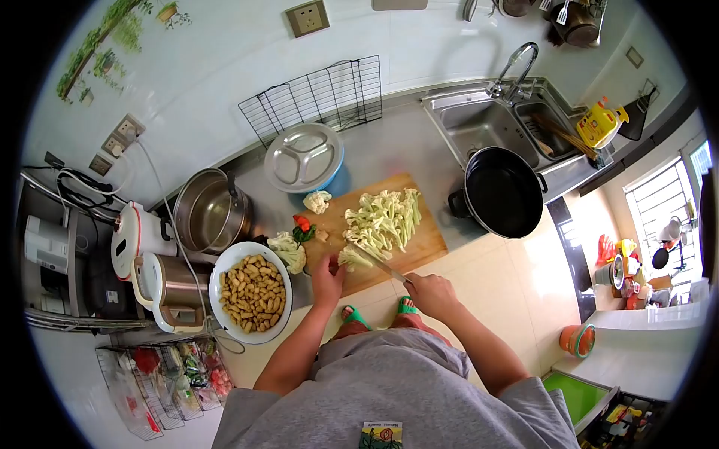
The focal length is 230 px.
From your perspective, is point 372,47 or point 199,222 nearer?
point 372,47

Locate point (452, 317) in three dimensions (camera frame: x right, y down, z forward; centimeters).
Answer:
(15.2, 16.2, 36.6)

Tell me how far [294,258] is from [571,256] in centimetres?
185.4

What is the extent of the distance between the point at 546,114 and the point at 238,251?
1412 mm

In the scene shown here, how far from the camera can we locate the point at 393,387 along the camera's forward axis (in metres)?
0.238

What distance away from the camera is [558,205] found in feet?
4.408

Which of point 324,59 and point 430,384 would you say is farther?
point 324,59

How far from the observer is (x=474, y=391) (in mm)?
214

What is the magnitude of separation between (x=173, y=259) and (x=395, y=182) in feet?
2.612

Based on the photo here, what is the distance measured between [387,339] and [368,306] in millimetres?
857

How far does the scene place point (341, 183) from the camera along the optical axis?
2.318ft

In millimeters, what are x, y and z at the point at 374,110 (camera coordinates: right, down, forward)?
(27, -375, 682)

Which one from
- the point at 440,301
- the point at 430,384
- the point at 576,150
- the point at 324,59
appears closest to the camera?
the point at 430,384

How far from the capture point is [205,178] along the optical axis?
60.1 centimetres

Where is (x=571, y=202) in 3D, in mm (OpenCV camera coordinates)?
(1795, -211, 1411)

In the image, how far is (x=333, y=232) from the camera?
0.604 meters

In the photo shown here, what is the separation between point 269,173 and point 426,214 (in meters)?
0.440

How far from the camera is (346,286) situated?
22.65 inches

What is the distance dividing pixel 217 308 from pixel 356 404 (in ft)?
1.677

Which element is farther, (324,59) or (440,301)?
(324,59)

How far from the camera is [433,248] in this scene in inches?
23.08

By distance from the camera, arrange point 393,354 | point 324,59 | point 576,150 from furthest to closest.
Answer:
point 576,150
point 324,59
point 393,354

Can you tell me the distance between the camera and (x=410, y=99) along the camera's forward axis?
735 millimetres
